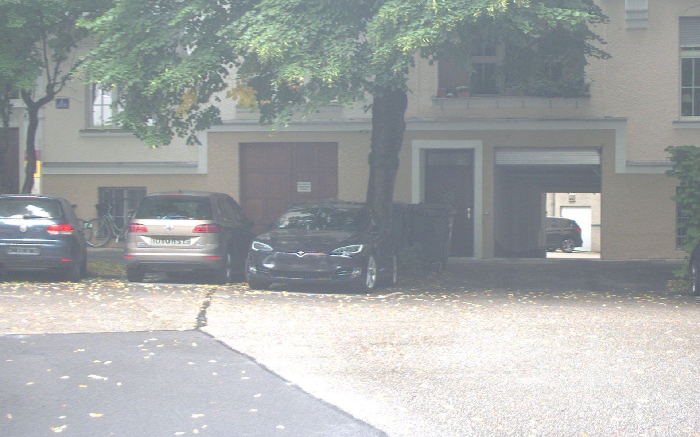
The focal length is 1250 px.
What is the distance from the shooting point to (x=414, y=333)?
43.5 feet

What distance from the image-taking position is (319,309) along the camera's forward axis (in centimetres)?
1593

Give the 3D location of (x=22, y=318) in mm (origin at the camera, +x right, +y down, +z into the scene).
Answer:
(-3729, 1196, 14339)

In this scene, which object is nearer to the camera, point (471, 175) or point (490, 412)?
point (490, 412)

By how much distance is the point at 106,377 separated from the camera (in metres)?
10.1

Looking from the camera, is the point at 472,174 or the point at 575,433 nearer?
the point at 575,433

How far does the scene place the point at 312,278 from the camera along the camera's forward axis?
18.7m

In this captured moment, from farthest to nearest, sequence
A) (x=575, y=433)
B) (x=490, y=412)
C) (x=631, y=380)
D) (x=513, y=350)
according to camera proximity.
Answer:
(x=513, y=350) → (x=631, y=380) → (x=490, y=412) → (x=575, y=433)

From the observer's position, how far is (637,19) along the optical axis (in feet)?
93.4

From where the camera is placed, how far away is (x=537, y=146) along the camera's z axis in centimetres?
2909

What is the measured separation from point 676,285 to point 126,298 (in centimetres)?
1078

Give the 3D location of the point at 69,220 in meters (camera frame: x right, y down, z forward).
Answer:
(-4.54, 0.11, 20.41)

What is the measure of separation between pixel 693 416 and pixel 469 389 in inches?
67.3

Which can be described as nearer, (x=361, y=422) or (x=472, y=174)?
(x=361, y=422)

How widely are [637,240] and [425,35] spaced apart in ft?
44.7

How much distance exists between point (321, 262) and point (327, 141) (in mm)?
11476

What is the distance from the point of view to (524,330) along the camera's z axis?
1353 cm

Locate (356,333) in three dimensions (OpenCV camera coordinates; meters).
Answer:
(0.09, 1.25, 13.17)

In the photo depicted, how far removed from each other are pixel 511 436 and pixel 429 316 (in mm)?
7376

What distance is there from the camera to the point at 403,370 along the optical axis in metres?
10.3

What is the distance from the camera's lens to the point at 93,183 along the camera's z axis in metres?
31.0

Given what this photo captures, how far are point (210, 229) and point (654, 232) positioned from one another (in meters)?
12.2

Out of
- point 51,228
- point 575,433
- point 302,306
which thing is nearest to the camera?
point 575,433
